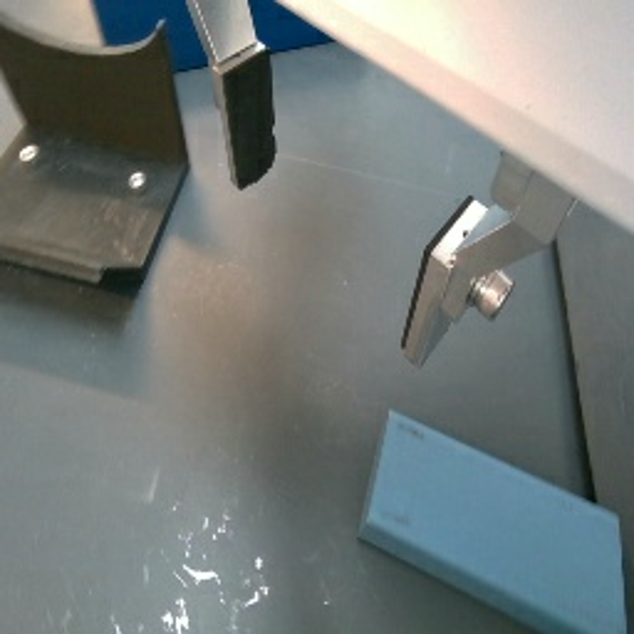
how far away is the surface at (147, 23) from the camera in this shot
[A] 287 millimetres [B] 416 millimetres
A

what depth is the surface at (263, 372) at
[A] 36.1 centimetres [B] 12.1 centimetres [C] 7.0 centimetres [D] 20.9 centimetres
D

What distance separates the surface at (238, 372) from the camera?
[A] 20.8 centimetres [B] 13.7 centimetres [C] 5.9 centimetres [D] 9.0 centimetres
A

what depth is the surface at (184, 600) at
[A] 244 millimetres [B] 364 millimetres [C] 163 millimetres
C

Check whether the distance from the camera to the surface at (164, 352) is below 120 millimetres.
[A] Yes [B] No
B

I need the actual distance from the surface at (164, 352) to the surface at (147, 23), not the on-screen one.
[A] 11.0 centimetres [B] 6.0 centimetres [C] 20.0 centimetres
C

